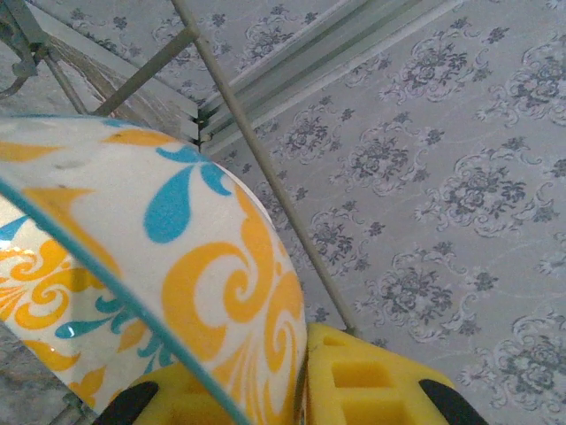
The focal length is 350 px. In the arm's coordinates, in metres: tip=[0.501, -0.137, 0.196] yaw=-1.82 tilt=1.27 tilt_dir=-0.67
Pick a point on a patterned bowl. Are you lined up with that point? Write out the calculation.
Patterned bowl: pixel (178, 270)
Spot straight below the gripper: (28, 402)
Offset right in the picture ~ -0.050 m (measured in the arm's xy plane; from this camera angle, the point appears right of the landing spot)
Offset up in the picture ~ -0.002 m
Picture right, in the arm's axes = (cos(yaw), sin(yaw)) = (cos(-1.82), sin(-1.82)) = (-0.247, -0.969)
Picture up, in the arm's axes = (-sin(yaw), cos(yaw)) = (0.969, -0.247)
Move = offset right * picture right + offset up * picture up = -0.050 * (-0.247, -0.969) + (-0.002) * (0.969, -0.247) = (0.010, 0.049) m
Goal = tip + move = (0.501, -0.137) + (0.010, 0.049) = (0.511, -0.088) m
Distance to move = sqrt(0.010**2 + 0.049**2) = 0.050 m
Lined up (within 0.02 m)? 0.050 >= 0.02, so no
